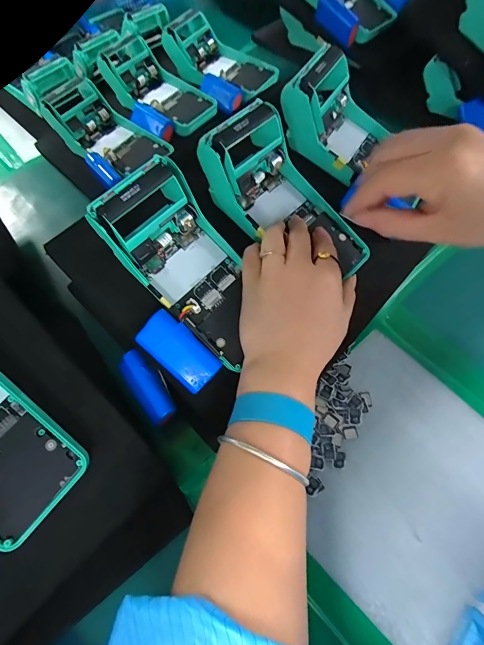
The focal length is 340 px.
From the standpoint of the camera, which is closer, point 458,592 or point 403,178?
point 403,178

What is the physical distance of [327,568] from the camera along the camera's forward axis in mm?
268

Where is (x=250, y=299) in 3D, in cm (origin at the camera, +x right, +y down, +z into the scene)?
(0.7, -1.8, 26.5)

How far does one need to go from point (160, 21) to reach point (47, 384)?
655mm

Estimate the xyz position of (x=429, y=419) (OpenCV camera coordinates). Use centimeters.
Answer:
(17.3, 9.0, 31.2)

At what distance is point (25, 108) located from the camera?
1.860 ft

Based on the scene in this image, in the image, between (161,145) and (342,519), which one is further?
(161,145)

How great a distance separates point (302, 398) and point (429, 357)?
179mm

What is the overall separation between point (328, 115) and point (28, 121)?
0.511m

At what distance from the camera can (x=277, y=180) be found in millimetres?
333

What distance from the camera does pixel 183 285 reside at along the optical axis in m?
0.291

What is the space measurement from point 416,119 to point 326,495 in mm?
519

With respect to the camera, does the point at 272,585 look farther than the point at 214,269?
No

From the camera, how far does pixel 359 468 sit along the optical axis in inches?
11.78

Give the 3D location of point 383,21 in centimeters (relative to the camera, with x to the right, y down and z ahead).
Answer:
(20.7, -44.1, 49.6)

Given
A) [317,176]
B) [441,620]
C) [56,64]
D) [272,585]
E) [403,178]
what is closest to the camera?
[272,585]

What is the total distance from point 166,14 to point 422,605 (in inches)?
33.32

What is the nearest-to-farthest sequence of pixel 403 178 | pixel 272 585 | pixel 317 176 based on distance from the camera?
pixel 272 585, pixel 403 178, pixel 317 176

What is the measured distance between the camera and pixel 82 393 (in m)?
0.268

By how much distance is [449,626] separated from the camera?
0.248 meters

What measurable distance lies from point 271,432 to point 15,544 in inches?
7.21

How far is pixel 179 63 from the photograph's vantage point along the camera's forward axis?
1.722 feet

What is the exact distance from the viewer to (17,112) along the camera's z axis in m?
0.568
